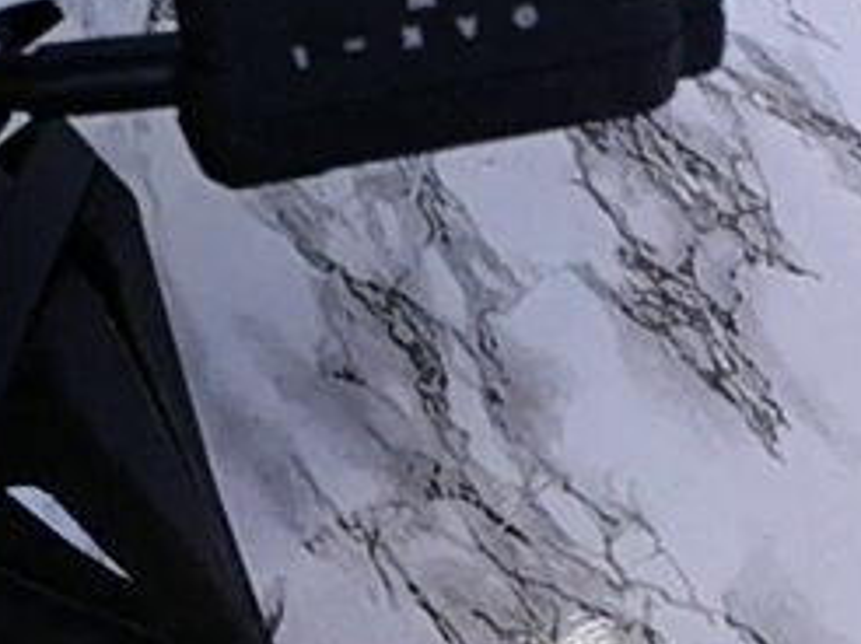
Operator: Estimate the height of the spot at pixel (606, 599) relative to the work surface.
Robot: The spot at pixel (606, 599) is 0.000 meters above the work surface.
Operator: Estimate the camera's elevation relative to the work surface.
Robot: The lens's height over the work surface is 0.269 meters.
